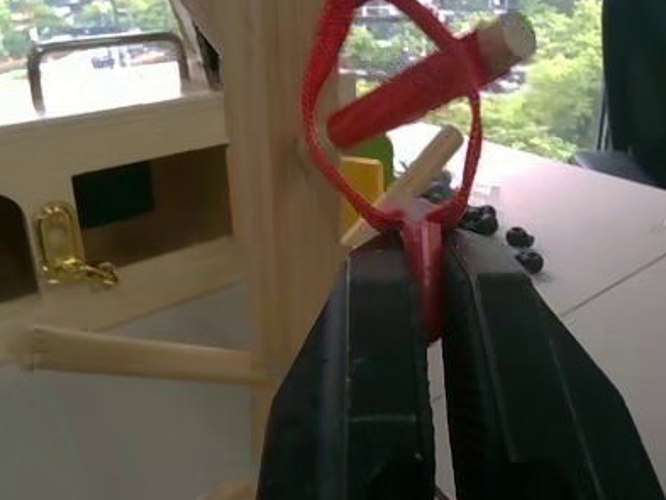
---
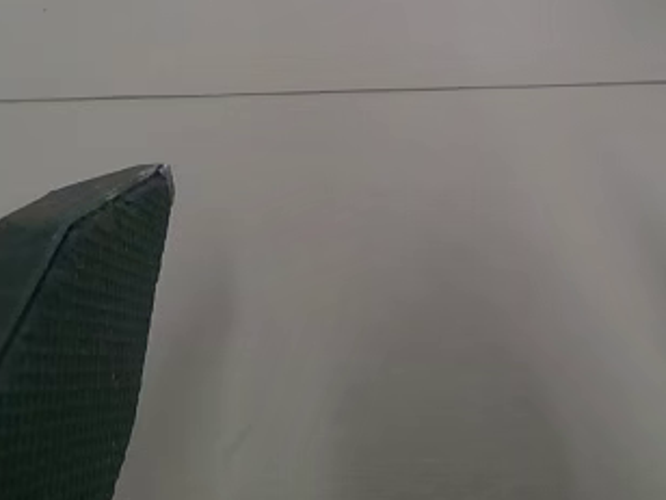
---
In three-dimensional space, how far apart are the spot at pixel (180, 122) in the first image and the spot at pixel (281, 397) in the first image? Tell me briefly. About 35.5cm, straight-line.
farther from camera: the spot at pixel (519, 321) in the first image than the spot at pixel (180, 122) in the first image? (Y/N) N
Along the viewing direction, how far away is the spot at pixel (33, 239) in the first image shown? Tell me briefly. Approximately 38.0cm.
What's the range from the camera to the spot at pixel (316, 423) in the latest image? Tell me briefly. I'd say 12.0cm.
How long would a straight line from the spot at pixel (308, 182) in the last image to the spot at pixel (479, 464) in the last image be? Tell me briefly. They're about 6.2cm apart.
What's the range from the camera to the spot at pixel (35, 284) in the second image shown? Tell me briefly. Estimated at 6.9cm.
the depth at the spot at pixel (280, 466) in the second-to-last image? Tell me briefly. I'd say 6.3cm.
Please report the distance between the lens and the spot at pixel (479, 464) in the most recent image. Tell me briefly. 11.5cm, roughly.
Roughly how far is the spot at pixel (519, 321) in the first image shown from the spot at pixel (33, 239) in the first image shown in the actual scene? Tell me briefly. It's about 36.2cm.
